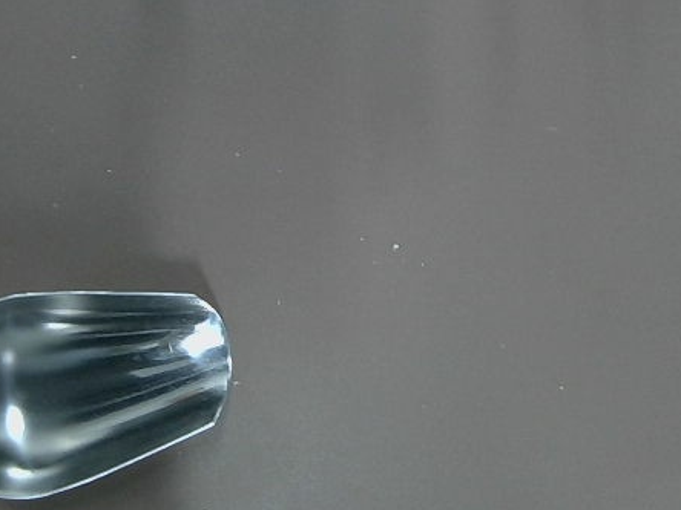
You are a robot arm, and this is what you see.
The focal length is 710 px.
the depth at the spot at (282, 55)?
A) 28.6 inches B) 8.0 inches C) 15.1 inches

C

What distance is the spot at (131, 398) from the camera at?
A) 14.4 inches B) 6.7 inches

A

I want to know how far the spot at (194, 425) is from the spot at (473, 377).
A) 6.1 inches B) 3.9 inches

A

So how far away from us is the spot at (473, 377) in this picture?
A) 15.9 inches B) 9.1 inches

A

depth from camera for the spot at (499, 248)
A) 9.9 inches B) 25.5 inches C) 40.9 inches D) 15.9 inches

D

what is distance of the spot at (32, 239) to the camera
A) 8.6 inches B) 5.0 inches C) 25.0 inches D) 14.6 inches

D

